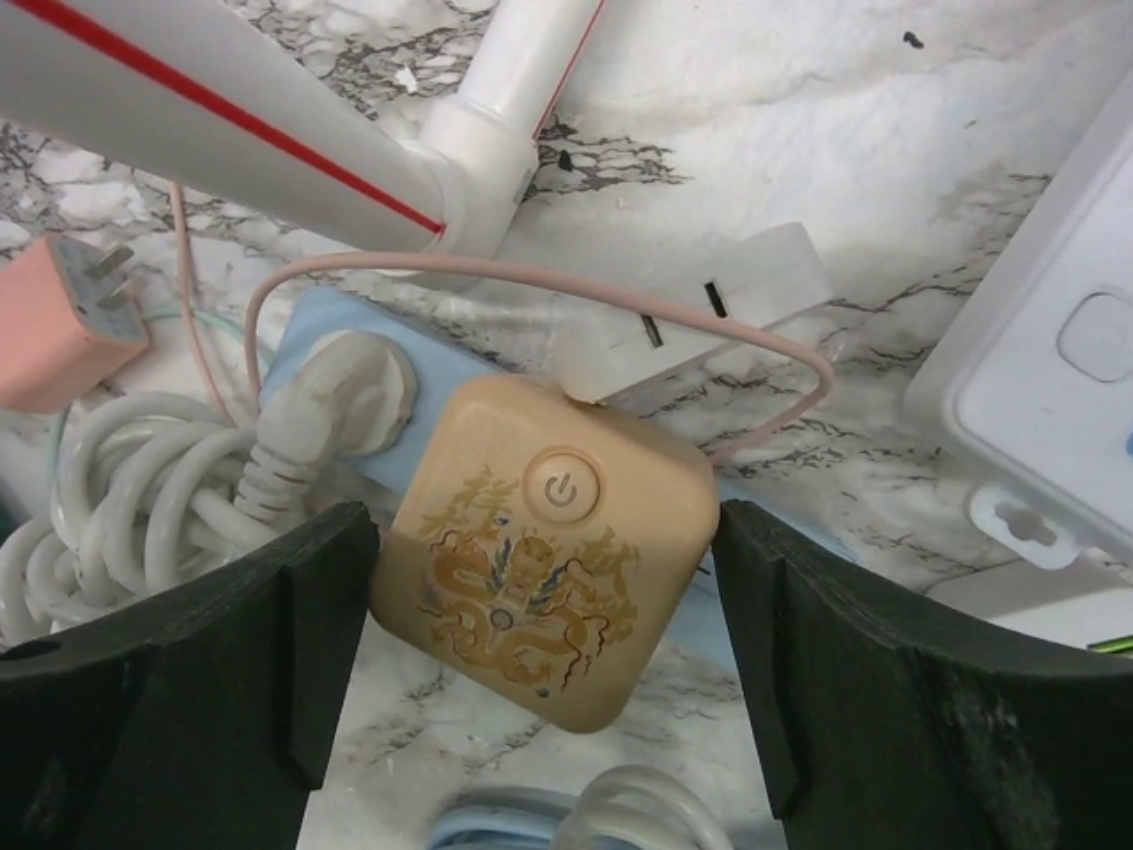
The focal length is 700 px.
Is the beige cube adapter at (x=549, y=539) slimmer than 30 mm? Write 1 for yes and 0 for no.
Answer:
0
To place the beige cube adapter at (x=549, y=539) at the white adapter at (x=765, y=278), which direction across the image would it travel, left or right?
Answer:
right
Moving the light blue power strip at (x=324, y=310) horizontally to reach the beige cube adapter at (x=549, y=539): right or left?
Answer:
right
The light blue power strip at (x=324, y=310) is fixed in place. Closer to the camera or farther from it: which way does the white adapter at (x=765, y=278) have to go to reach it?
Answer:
farther
